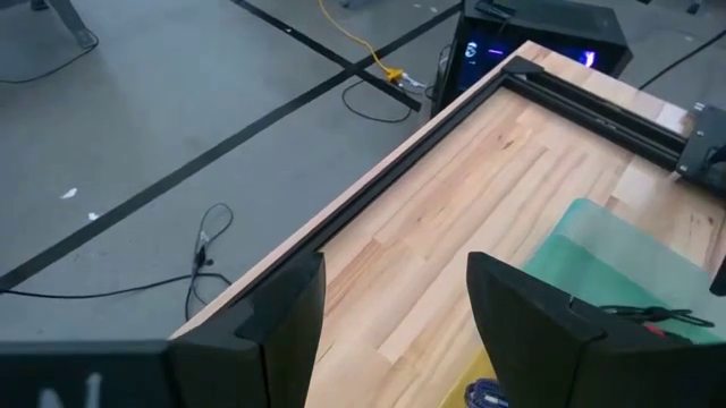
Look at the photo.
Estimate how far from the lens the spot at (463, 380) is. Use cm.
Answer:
38.4 cm.
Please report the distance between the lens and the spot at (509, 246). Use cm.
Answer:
48.3 cm.
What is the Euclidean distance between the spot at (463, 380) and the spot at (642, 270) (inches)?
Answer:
10.7 in.
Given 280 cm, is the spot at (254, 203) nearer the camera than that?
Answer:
Yes.
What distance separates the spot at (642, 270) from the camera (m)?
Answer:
0.454 m.
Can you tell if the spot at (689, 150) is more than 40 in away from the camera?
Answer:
No.
